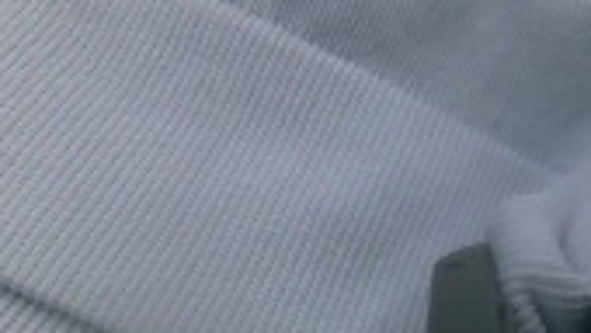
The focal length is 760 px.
<question>Estimate how far from the lens the spot at x=363, y=209 is. Measure in inches. No need to be exact.</question>
<answer>4 in</answer>
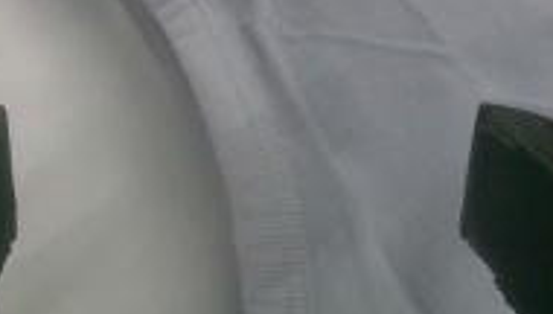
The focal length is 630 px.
<question>Estimate how far from the lens the spot at x=199, y=181 is. Measure in inches. No need to be exact.</question>
<answer>7 in</answer>
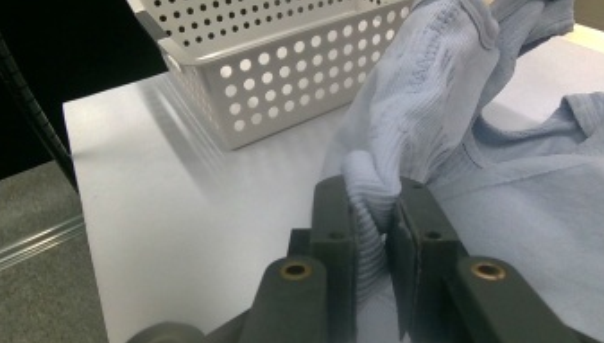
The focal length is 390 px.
<question>Estimate how far from the lens the spot at x=422, y=250 is. Measure in inches. No need to be exact.</question>
<answer>3 in</answer>
